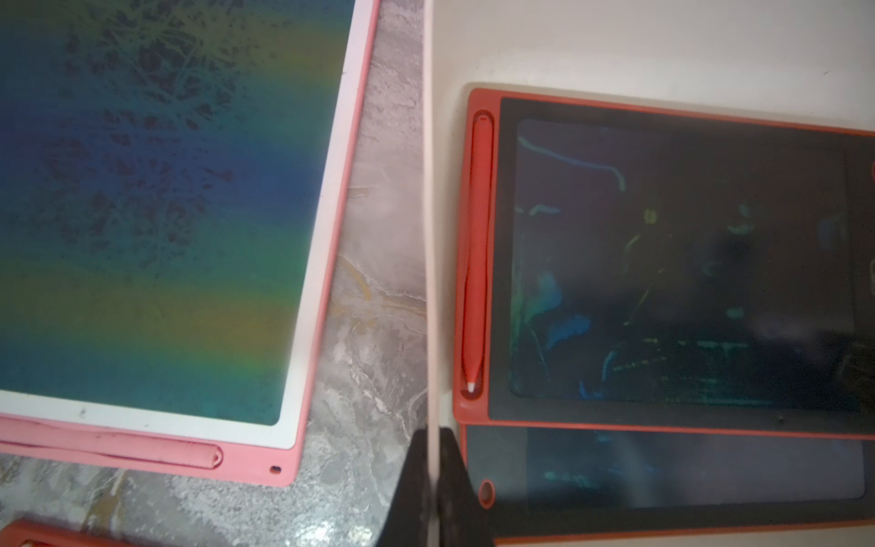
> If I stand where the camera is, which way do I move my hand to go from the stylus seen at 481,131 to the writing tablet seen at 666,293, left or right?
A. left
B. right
B
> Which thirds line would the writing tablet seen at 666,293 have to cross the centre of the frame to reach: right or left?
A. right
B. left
B
